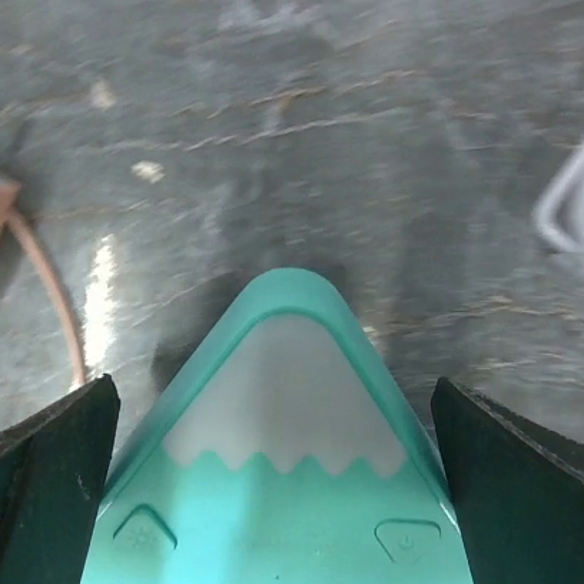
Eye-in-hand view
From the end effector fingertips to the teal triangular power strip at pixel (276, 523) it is 3.3 cm.
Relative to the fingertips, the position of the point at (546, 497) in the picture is lower.
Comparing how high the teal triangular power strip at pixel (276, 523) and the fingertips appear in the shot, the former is lower.
